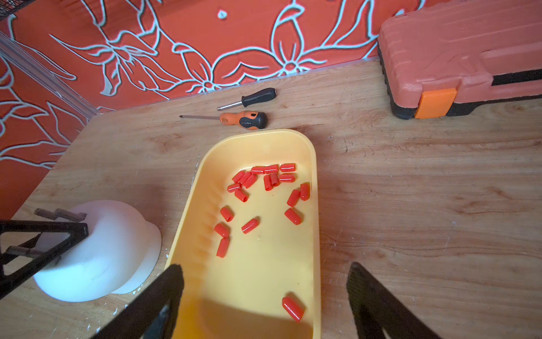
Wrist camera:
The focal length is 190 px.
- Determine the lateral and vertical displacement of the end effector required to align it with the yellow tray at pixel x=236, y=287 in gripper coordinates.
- left by 0.038 meters and down by 0.145 meters
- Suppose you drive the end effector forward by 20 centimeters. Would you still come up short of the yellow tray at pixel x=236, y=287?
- nope
